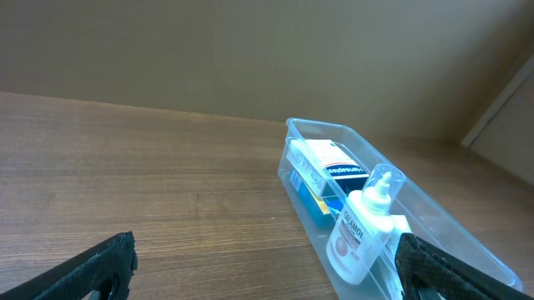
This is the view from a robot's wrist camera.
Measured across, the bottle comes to 1.9 inches.
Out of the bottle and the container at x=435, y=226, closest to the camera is the bottle.
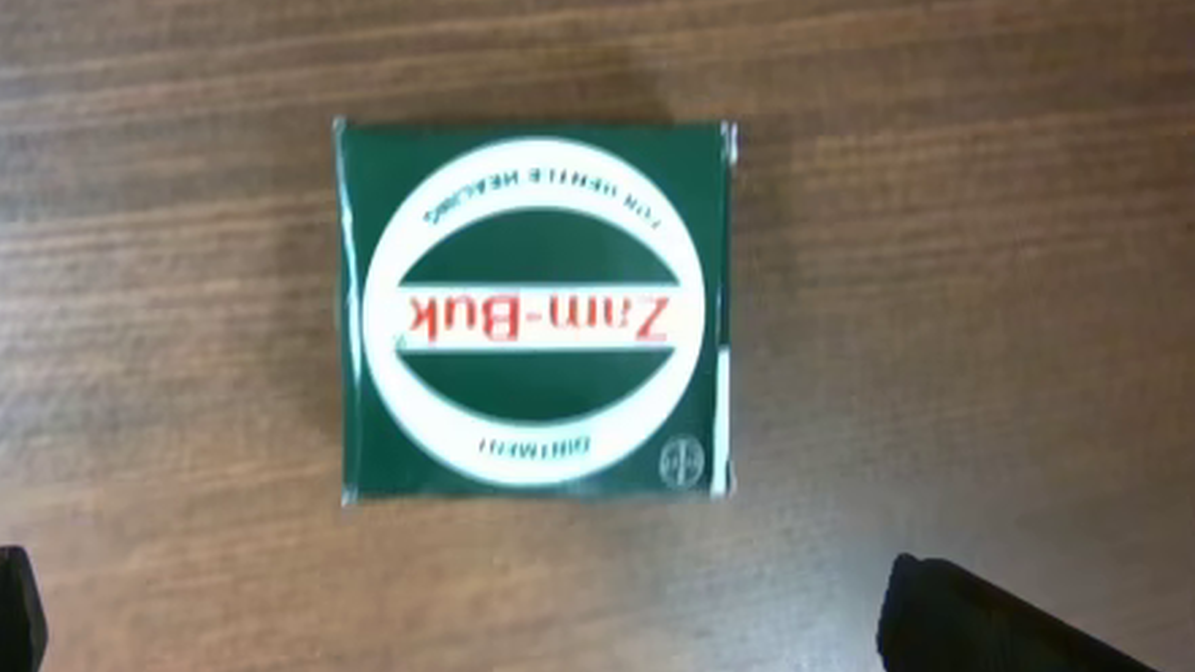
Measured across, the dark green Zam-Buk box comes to 2.5 inches.
